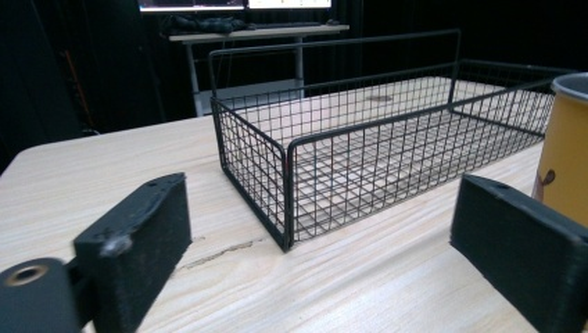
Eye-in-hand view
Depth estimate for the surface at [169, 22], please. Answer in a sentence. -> The camera is 140.4 centimetres from the surface at [169, 22].
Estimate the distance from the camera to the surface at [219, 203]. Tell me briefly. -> 26.9 centimetres from the camera.
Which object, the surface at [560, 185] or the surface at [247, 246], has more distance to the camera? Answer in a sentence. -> The surface at [247, 246], it's more distant.
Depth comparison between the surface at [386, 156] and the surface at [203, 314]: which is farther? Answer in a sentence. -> The surface at [386, 156] is farther.
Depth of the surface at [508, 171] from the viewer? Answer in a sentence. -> Its depth is about 29.7 centimetres.
